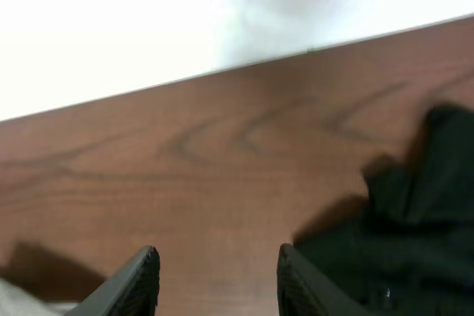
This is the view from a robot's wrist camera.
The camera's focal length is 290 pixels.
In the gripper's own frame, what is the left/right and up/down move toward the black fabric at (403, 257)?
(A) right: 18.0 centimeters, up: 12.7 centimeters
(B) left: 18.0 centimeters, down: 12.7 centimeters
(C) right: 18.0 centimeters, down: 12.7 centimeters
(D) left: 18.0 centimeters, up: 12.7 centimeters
C
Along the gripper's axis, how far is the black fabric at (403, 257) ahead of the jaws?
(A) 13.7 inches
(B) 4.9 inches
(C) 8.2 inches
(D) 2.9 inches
B
